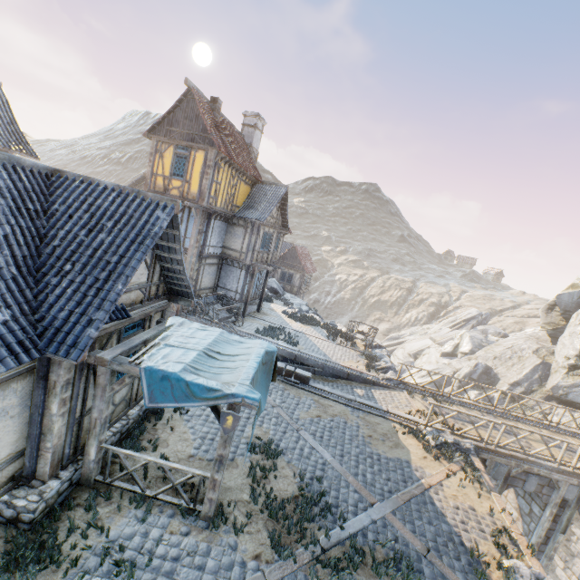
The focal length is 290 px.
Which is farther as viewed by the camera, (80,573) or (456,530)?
(456,530)

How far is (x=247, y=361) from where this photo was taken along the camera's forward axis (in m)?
7.16

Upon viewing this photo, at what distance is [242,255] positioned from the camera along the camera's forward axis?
20.4m

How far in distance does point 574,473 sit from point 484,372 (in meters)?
23.5

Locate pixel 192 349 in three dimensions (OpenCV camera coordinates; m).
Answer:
(-2.34, 1.43, 6.97)

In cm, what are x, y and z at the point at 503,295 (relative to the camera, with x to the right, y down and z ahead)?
(5244, 145, 7125)

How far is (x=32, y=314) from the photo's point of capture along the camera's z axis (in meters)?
5.07

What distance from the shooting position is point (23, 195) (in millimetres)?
5824

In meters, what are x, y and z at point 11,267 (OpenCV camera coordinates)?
(-4.91, -0.39, 5.11)

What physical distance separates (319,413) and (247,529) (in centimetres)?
560

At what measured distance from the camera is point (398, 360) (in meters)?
45.5

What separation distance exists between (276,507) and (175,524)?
2.18 meters

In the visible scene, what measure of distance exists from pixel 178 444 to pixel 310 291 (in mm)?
56926

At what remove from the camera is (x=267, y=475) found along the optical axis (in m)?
7.88

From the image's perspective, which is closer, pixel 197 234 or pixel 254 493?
pixel 254 493

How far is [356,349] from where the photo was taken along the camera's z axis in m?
20.7

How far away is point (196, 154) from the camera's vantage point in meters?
16.0

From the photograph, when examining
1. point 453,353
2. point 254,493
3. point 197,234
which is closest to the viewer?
point 254,493

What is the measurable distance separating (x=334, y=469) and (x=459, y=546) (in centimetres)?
340

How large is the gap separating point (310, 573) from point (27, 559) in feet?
16.2

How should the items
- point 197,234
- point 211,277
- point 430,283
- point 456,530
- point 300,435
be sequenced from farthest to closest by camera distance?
point 430,283, point 211,277, point 197,234, point 300,435, point 456,530

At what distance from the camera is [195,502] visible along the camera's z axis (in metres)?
6.30

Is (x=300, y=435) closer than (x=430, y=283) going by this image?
Yes
